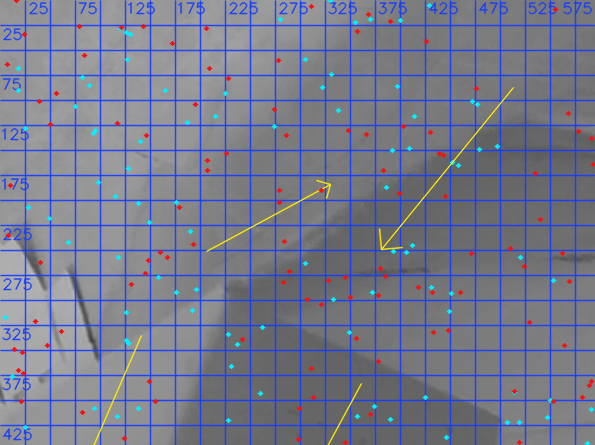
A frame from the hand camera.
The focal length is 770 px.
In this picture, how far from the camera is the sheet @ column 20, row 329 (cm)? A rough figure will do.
Approximately 47 centimeters.

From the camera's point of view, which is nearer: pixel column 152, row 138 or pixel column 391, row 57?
Pixel column 391, row 57.

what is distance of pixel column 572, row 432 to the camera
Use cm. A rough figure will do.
Approximately 21 centimeters.

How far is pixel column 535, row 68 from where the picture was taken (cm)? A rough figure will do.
Approximately 22 centimeters.

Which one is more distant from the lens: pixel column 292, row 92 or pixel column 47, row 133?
Pixel column 47, row 133.

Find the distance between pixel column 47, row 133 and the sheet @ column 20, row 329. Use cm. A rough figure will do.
Approximately 13 centimeters.

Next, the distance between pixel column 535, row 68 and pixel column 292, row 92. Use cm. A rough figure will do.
Approximately 10 centimeters.

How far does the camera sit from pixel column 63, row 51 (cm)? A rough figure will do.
Approximately 42 centimeters.

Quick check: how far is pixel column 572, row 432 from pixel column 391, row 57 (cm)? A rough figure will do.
Approximately 13 centimeters.

